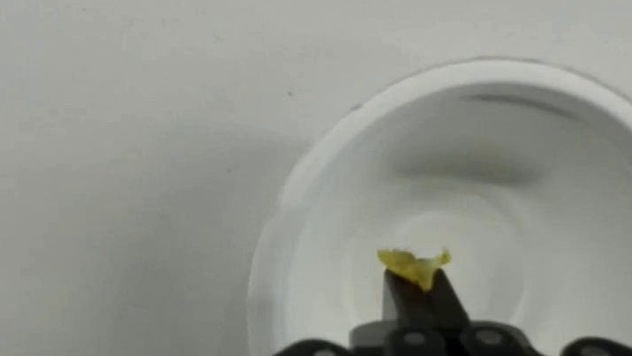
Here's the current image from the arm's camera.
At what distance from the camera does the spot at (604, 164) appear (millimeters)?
Approximately 224 mm.
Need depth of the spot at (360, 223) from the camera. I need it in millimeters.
Somewhere near 249 mm.
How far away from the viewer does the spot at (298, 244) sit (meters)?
Approximately 0.208 m.
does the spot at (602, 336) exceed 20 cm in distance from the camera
Yes.
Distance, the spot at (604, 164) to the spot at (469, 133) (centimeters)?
approx 4.6 cm
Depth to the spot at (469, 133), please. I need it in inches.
The depth is 9.1 in.
